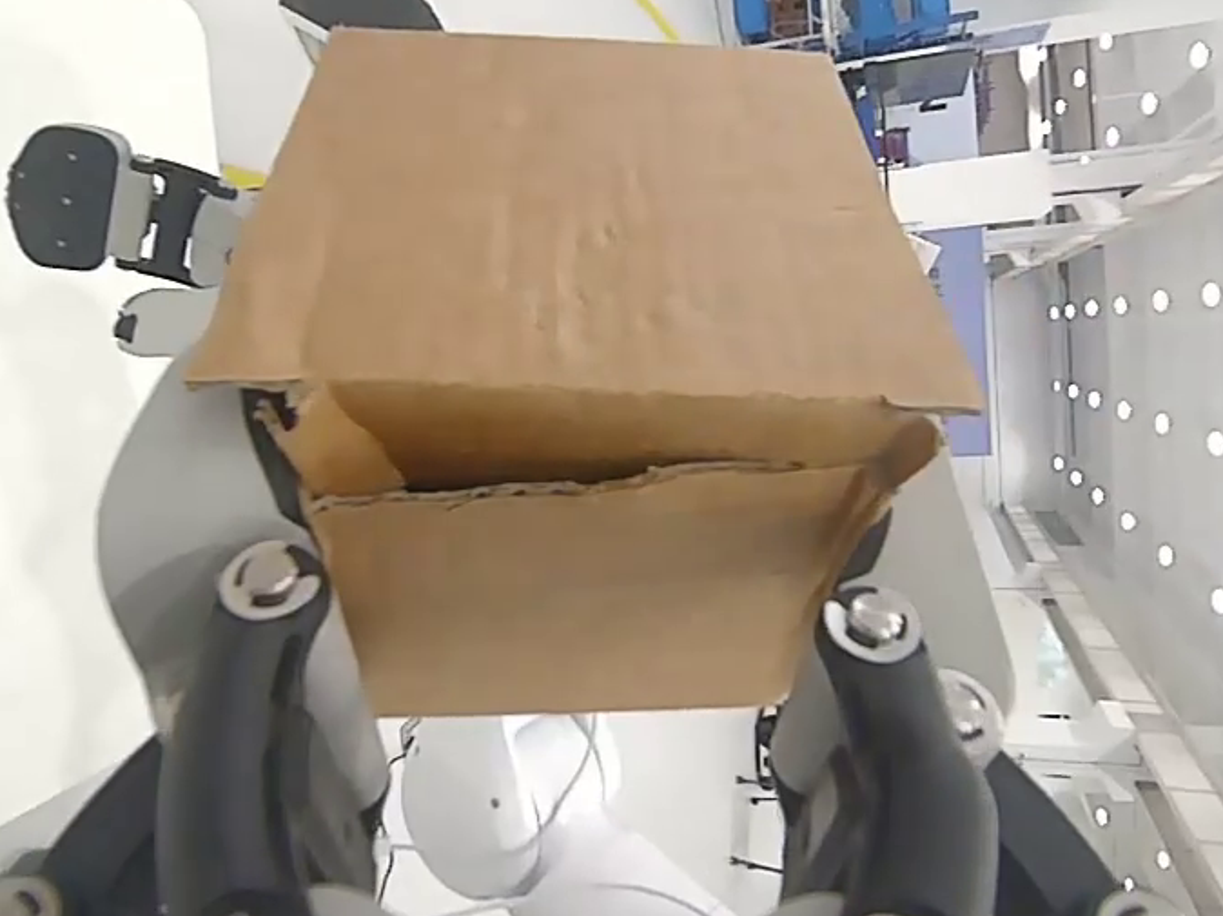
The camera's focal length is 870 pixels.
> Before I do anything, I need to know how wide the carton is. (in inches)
3.4 inches
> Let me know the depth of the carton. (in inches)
4.0 inches
